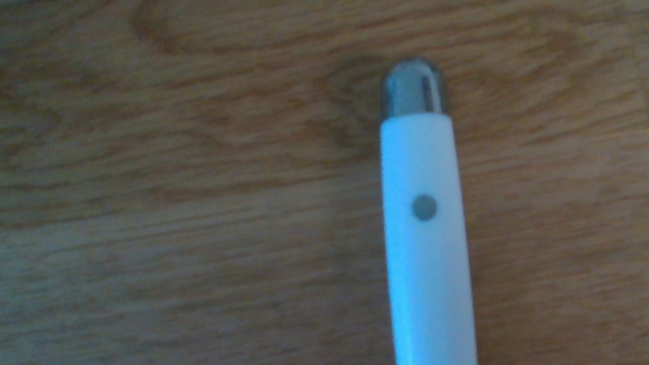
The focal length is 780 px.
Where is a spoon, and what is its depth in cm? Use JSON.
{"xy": [431, 321], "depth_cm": 14.3}
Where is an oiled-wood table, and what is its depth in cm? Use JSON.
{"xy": [149, 295], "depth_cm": 15.7}
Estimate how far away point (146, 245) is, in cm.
15.8
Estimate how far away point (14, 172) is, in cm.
16.1
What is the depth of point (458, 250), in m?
0.146
